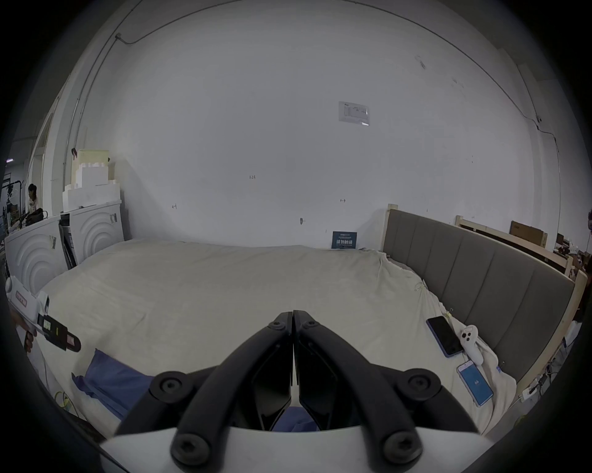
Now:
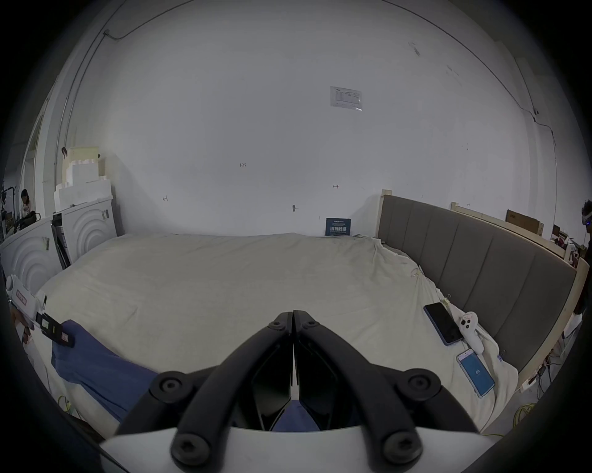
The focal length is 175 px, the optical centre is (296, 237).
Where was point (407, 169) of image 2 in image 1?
[412, 184]
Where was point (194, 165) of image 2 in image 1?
[204, 175]
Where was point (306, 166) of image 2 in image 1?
[314, 180]
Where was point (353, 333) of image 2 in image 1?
[357, 344]
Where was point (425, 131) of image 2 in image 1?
[431, 145]
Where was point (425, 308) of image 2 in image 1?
[428, 321]
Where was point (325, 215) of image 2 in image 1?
[332, 228]
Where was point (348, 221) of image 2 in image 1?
[354, 234]
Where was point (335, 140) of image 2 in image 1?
[343, 155]
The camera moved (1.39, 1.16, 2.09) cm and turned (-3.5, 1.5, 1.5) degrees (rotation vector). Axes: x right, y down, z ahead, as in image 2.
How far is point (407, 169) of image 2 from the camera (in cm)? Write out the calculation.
Match in image 1: (412, 184)
Lens distortion: too large to triangulate
Depth by eye ~ 107.2 cm
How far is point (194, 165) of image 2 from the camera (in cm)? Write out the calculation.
Match in image 1: (204, 175)
Lens distortion: too large to triangulate
Depth by eye ~ 101.5 cm
